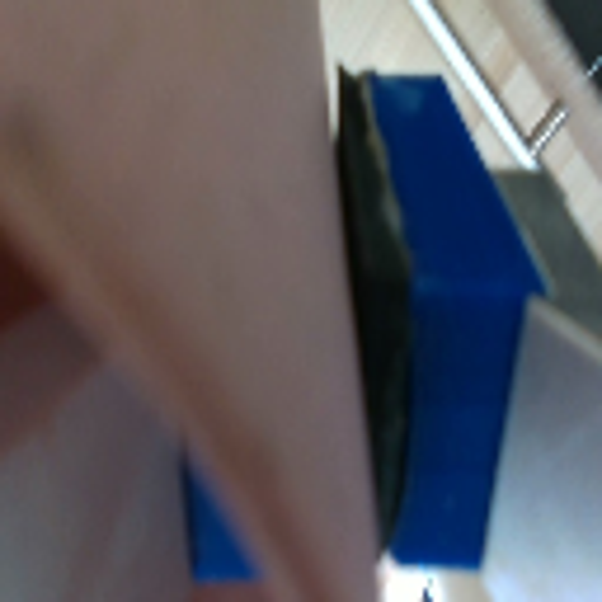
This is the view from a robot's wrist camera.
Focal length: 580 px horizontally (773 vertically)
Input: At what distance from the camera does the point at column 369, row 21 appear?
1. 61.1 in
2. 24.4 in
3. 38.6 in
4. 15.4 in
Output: 2
